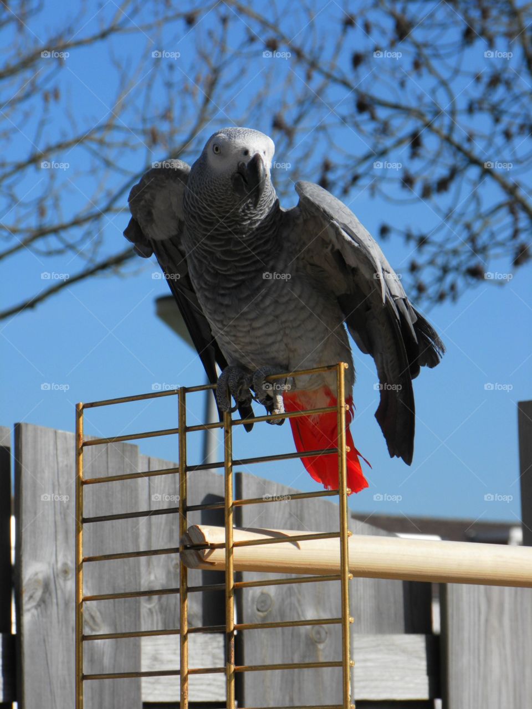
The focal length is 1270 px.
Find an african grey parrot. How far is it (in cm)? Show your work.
Position in the image: (280, 292)
Endpoints: (169, 162), (410, 460)
Span in the image = sqrt((410 - 169)**2 + (460 - 162)**2) = 383 px
Physical span ~ 26.0 cm
Distance = focal length * physical span / span in the image = 1270 * 26.0 / 383 = 86.2 cm
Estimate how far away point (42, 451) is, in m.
0.744
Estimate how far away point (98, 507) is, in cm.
77.3
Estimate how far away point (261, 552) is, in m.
0.646
